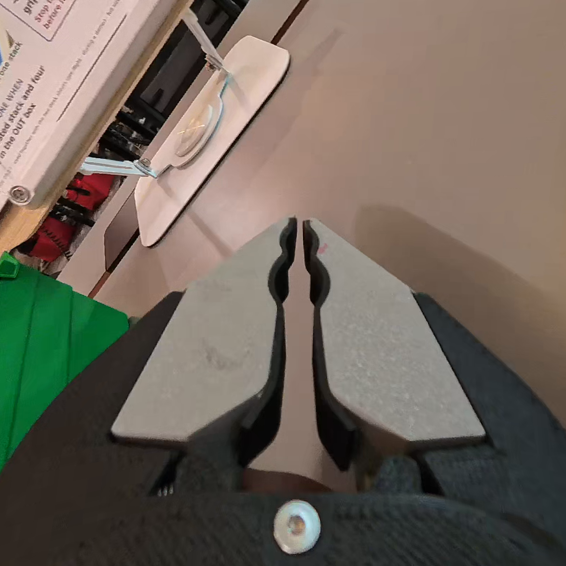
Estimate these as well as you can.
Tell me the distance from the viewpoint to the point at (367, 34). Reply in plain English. In camera coordinates, the point at (367, 34) has a depth of 25.4 centimetres.
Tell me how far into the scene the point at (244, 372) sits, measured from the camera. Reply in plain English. Relative to the camera, the point at (244, 372) sits at a depth of 7.7 centimetres.
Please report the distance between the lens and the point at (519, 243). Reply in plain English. The range from the camera to the point at (519, 243) is 13.3 centimetres.
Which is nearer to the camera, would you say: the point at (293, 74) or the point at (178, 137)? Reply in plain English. Between the point at (293, 74) and the point at (178, 137), the lens is nearest to the point at (293, 74).
